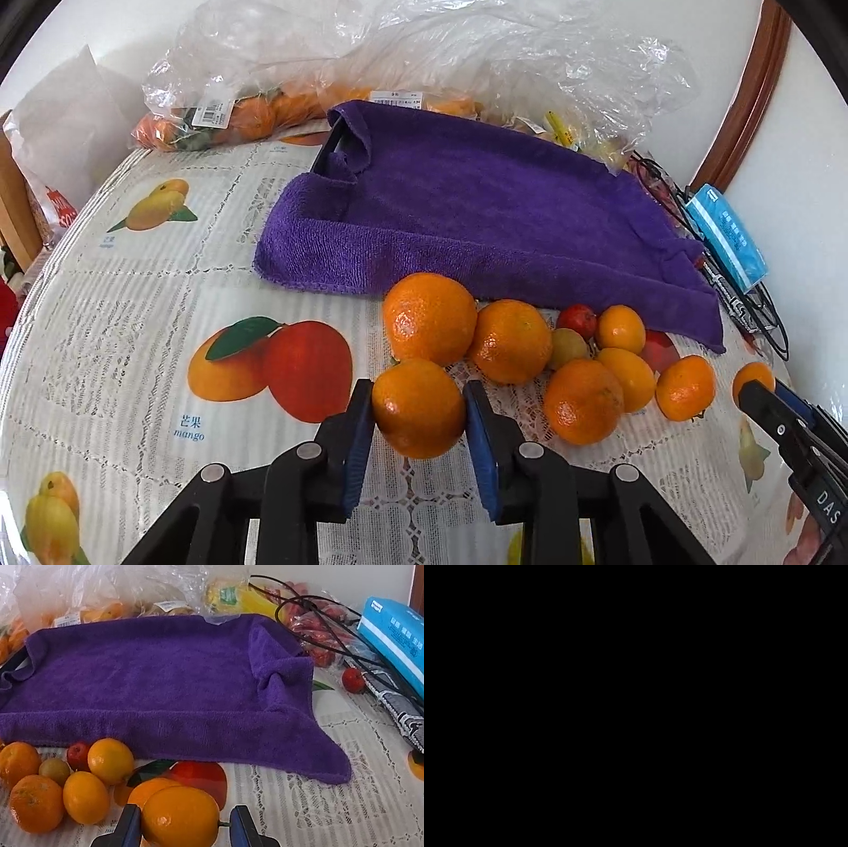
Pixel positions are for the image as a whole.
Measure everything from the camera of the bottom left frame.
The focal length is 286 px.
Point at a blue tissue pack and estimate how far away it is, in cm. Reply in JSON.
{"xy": [417, 653], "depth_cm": 22.4}
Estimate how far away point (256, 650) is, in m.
0.292
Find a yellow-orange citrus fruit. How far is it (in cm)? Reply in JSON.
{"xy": [181, 826], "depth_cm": 10.2}
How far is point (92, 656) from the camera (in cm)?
35.7
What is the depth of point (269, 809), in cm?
18.5
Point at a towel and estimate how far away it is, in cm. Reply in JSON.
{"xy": [153, 685], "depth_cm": 29.4}
